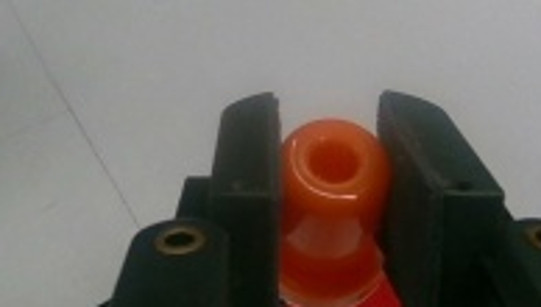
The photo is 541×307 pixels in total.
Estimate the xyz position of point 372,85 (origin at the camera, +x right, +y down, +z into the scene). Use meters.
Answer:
(0.042, -0.028, 0.246)

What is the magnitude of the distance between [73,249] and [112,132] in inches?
2.15

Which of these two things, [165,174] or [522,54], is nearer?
[165,174]

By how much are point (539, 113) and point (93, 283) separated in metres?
0.169

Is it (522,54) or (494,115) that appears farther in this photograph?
(522,54)

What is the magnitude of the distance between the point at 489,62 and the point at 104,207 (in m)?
0.163

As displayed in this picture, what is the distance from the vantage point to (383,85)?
0.246 meters

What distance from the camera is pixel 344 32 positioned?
0.271 meters

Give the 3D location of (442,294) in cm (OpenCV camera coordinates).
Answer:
(2.1, 1.7, 7.7)

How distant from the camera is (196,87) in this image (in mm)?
254

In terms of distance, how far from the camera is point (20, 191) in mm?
224

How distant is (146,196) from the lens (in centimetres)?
21.7

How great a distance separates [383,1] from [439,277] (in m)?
0.230

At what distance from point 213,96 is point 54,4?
4.74 inches

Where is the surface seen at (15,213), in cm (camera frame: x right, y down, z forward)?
(-9.0, 2.1, 21.7)

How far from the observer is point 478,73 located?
0.803ft

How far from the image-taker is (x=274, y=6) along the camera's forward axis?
0.290 m

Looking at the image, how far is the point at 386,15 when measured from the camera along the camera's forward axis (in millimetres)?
277

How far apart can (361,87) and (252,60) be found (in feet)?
0.166

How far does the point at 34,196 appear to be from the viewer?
22.1cm
